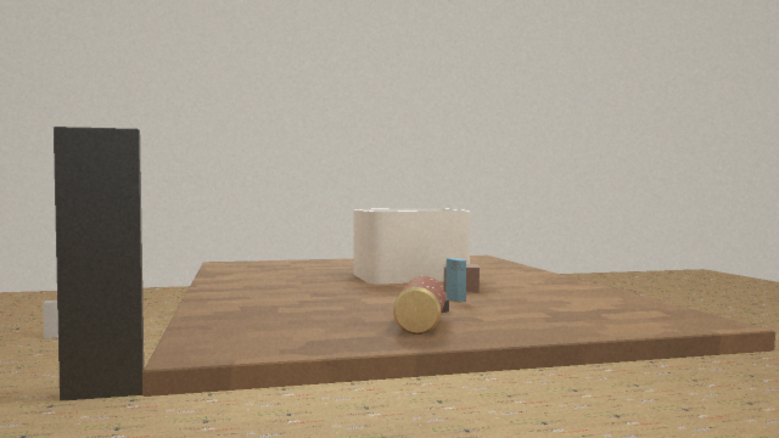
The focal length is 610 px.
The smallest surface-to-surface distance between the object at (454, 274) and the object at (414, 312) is 13.7 cm.
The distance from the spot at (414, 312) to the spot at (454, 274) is 27.2 cm.
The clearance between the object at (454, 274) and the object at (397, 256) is 19.5 cm.
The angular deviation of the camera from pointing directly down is 87°.
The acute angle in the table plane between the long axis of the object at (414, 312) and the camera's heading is 8°.
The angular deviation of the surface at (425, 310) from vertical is 0°.
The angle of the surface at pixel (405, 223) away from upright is 0°.
